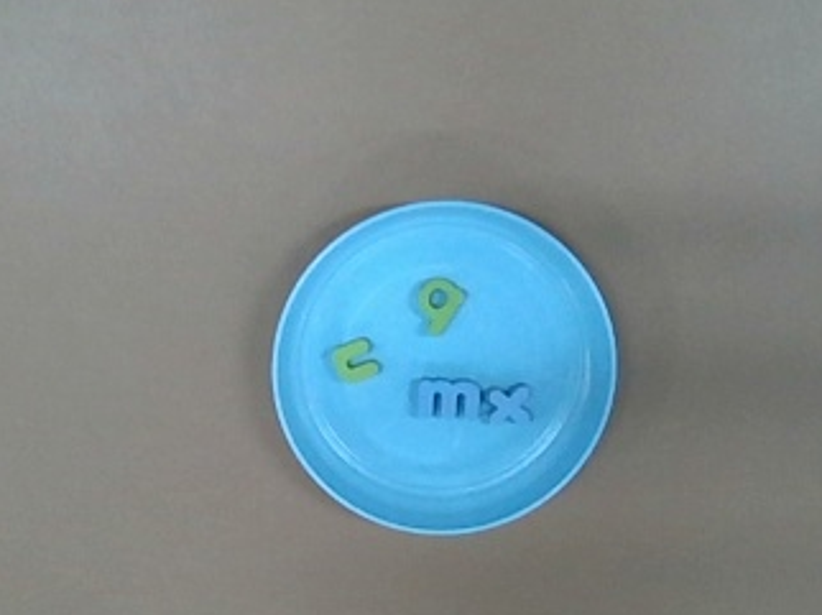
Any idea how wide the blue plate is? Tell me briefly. Something like 7.9 inches.
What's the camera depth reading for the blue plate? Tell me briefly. I'd estimate 23.4 inches.
